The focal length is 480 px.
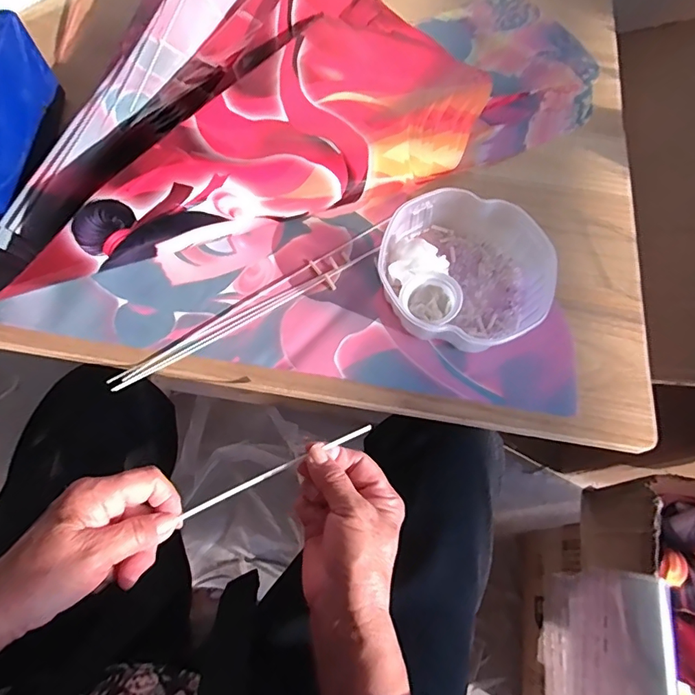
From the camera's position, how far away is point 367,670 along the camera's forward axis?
0.904 feet

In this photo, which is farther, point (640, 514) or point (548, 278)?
point (640, 514)

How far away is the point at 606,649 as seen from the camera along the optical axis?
0.448m

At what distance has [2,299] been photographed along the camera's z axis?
425 millimetres

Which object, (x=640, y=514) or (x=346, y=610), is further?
(x=640, y=514)

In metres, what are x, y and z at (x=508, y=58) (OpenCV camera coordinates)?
(0.201, -0.360, 0.598)

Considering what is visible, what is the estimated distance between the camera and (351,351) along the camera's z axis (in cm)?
43.7

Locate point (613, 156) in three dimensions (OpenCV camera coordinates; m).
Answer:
(0.308, -0.222, 0.557)

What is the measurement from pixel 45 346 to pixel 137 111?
0.828 feet

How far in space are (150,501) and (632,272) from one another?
49.1cm

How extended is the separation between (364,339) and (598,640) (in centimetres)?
36.1

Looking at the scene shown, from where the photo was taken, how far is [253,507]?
866 mm

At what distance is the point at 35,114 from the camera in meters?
0.473

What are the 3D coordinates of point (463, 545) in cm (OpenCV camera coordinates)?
(9.7, 16.4, 39.8)

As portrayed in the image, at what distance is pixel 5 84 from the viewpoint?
43.4 cm

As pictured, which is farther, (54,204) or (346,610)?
(54,204)

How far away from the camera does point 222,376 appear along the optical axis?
0.423 m

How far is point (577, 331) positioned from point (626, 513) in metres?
0.215

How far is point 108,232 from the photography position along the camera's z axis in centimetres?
40.6

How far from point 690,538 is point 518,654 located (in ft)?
1.225

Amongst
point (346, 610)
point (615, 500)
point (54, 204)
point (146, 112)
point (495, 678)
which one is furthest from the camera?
point (495, 678)

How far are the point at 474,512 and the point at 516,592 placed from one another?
0.542m

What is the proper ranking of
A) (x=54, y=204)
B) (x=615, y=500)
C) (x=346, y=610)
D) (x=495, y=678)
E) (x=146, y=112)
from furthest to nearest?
1. (x=495, y=678)
2. (x=615, y=500)
3. (x=146, y=112)
4. (x=54, y=204)
5. (x=346, y=610)
